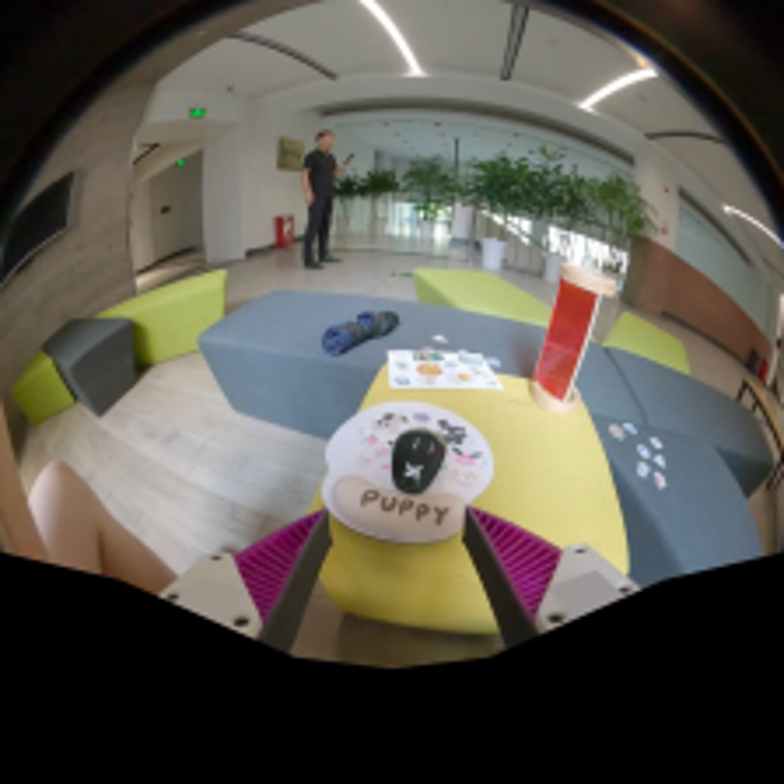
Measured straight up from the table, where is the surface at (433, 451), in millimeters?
approx. 51 millimetres
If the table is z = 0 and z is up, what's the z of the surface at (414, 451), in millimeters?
approx. 51 millimetres
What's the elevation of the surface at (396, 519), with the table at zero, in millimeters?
approx. 30 millimetres
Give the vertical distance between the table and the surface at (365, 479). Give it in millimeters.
approx. 15 millimetres
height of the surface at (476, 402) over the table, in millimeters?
approx. 0 millimetres
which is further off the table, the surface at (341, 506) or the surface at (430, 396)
the surface at (341, 506)
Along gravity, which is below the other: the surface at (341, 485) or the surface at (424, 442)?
the surface at (341, 485)
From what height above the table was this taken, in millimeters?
approx. 323 millimetres
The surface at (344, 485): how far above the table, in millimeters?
approx. 19 millimetres
